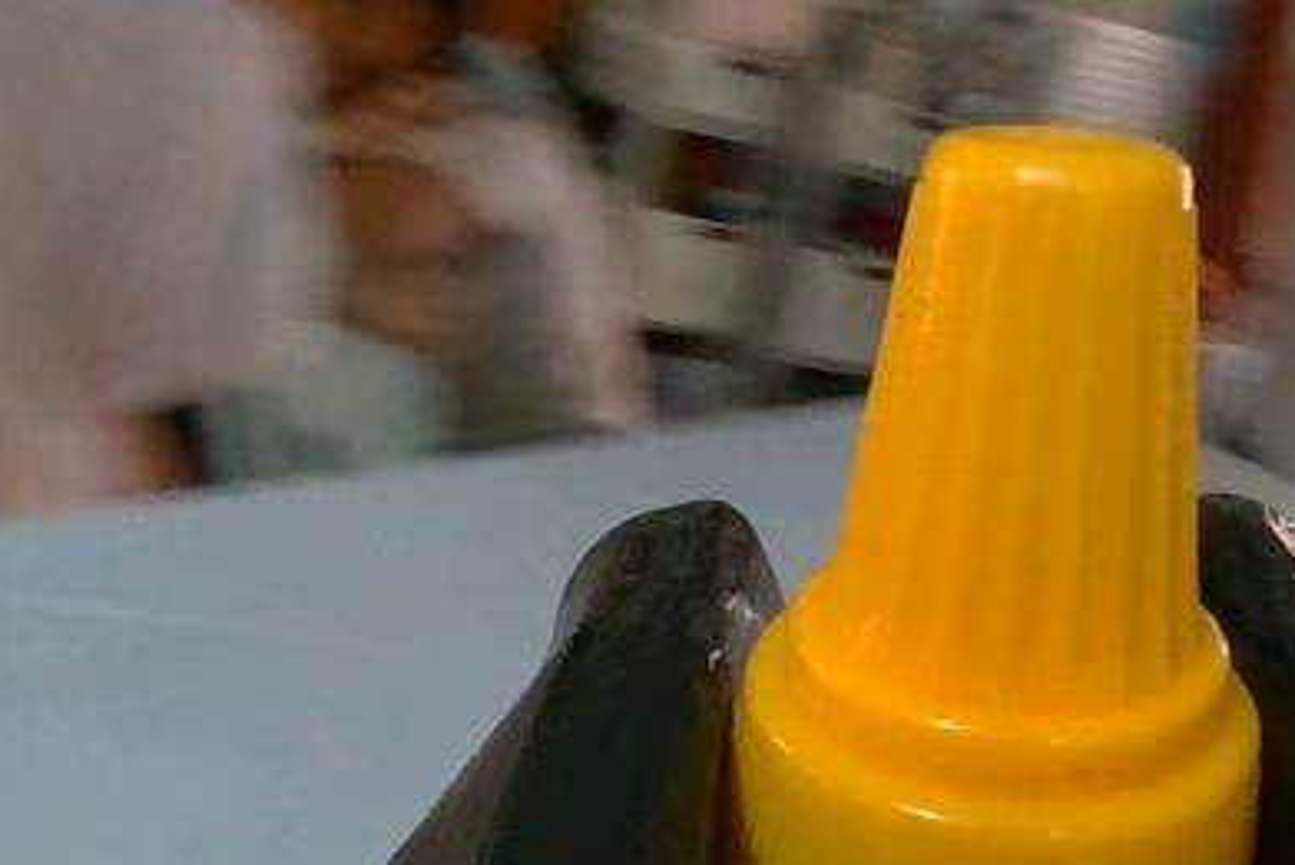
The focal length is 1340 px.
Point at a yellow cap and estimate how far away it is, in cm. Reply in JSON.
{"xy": [995, 734], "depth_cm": 6.2}
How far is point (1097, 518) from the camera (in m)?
0.062
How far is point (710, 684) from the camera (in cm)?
7.0
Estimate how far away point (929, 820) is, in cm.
6.2
